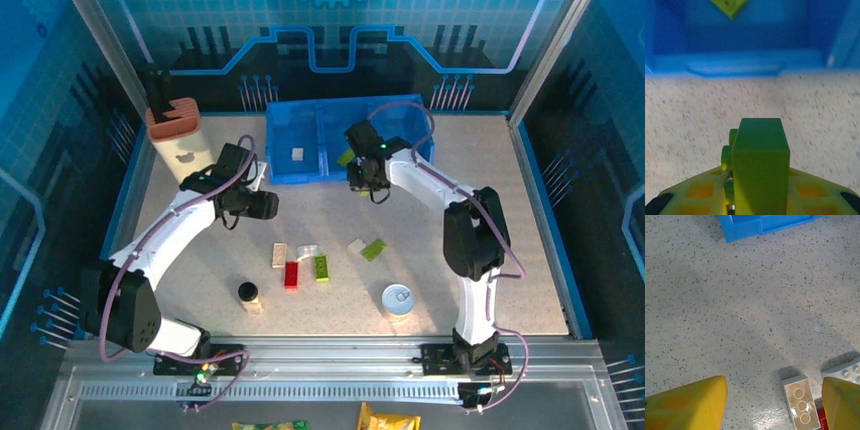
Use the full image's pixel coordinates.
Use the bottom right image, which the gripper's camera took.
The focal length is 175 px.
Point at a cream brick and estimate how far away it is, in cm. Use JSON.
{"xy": [799, 405], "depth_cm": 21.2}
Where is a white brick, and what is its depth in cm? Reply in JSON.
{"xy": [850, 371], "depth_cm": 22.2}
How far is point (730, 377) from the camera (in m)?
0.22
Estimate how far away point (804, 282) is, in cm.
23.8
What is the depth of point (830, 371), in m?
0.23
